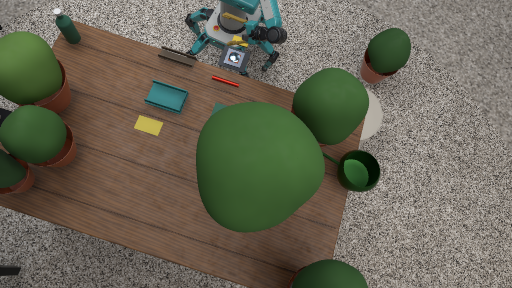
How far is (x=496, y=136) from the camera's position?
2997 millimetres

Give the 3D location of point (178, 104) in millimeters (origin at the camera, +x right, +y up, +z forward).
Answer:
(-376, 192, 1885)

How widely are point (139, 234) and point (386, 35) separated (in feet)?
6.648

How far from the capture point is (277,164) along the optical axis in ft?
3.627

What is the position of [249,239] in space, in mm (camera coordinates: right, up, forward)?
(-29, -426, 1730)

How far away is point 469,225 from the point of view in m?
2.756

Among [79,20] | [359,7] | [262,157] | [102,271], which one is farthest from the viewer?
[359,7]

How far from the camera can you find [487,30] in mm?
3301

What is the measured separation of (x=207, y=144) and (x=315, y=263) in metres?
0.551

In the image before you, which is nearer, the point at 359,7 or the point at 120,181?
the point at 120,181

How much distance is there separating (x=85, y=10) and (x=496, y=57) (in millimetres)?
3333

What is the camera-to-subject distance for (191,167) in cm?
180.4

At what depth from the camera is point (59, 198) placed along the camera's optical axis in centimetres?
170.5

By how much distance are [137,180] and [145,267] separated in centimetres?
95.0

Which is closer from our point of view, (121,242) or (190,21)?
(121,242)

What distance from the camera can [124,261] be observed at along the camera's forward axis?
2463 millimetres

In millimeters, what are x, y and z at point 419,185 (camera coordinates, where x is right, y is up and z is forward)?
(1185, -301, 2812)

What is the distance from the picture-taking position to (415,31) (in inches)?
126.99

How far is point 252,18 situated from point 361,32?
1.044m

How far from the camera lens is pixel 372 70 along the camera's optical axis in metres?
3.061

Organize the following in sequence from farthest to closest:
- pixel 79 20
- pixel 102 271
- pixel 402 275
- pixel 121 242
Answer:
pixel 79 20
pixel 402 275
pixel 102 271
pixel 121 242

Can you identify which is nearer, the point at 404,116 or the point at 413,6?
the point at 404,116

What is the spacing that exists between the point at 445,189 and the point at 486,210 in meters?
0.324
